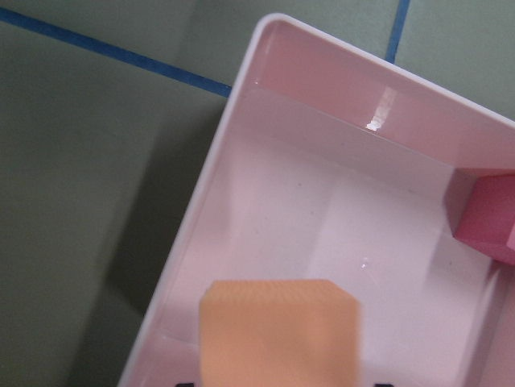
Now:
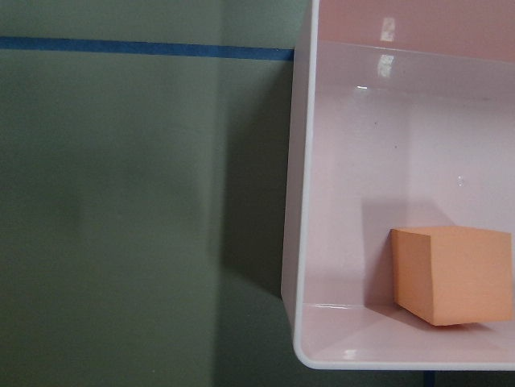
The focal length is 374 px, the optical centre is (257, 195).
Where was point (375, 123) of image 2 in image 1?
[299, 185]
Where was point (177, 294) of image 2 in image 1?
[52, 296]
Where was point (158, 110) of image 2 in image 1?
[90, 110]
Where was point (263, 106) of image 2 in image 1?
[195, 137]
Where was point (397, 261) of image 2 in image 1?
hidden
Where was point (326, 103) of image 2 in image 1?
[258, 152]
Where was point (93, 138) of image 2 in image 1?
[15, 117]
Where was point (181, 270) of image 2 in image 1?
[63, 273]
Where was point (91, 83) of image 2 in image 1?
[29, 63]
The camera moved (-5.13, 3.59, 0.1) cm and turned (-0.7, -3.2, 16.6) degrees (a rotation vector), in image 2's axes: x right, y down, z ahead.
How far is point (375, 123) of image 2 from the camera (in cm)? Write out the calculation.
Same point in image 1: (299, 185)
Lens distortion: small
Without the rotation = (299, 185) rotated by (0.7, 3.2, -16.6) degrees = (315, 166)
Shift in x = 315 - 375 = -60 px
Pixels from centre = 315 - 257 = 58 px
Depth = (focal length * move right - pixels from centre * move ahead) / shift = (374 * (-5.13) - 58 * 0.1) / (-60) = (-1918.62 - 5.8) / (-60) = -1924.42 / (-60) = 32.1 cm
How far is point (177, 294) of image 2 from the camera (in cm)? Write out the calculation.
Same point in image 1: (52, 296)
Lens distortion: small
Without the rotation = (52, 296) rotated by (0.7, 3.2, -16.6) degrees = (114, 338)
Shift in x = 114 - 177 = -63 px
Pixels from centre = 114 - 257 = -143 px
Depth = (focal length * move right - pixels from centre * move ahead) / shift = (374 * (-5.13) - (-143) * 0.1) / (-63) = (-1918.62 - (-14.3)) / (-63) = -1904.32 / (-63) = 30.2 cm
